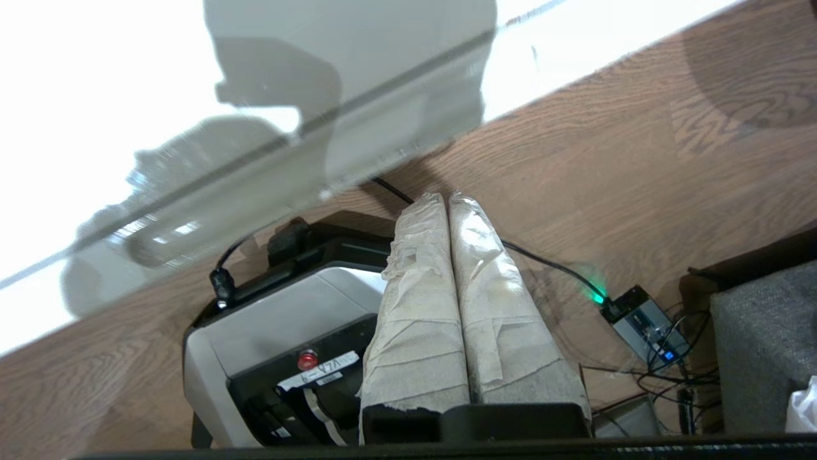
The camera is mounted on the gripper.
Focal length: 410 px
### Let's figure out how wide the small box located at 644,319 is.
0.102 m

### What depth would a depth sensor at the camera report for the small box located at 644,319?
0.866 m

